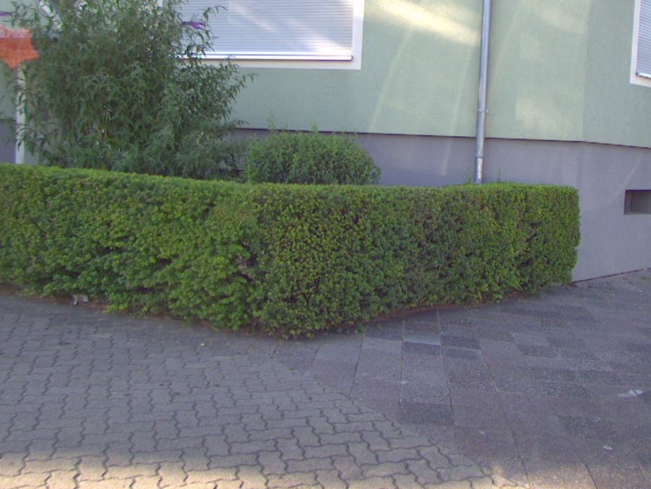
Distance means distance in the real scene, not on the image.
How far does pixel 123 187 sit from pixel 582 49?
5.24 m

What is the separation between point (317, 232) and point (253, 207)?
49cm

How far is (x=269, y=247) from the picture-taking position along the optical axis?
4883mm

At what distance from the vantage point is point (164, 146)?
5.99 metres

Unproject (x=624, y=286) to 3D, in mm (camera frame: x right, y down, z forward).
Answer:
(3453, 458, 7644)

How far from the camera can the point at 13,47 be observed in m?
6.15

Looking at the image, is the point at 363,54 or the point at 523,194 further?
the point at 363,54

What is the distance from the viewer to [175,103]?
6.76m

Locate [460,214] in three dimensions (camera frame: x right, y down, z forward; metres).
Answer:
(1.23, -0.27, 6.04)

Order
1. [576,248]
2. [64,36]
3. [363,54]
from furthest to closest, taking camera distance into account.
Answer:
[363,54] > [576,248] > [64,36]

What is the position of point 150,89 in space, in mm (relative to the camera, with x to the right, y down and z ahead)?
(-1671, -1425, 6330)

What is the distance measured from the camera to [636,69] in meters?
7.97

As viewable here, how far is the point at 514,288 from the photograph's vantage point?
7074 mm

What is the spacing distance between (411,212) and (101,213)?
246cm

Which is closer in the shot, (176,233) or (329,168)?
(176,233)

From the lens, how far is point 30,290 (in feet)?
18.3

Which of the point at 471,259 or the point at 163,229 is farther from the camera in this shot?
the point at 471,259

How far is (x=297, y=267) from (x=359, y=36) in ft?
13.8

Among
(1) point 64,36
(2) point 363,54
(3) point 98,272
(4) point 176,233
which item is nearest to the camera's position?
(4) point 176,233

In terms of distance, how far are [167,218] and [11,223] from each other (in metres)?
1.44

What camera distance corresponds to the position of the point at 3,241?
5.58 meters

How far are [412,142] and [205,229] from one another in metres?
3.86

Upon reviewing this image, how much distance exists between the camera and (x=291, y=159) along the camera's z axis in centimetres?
625
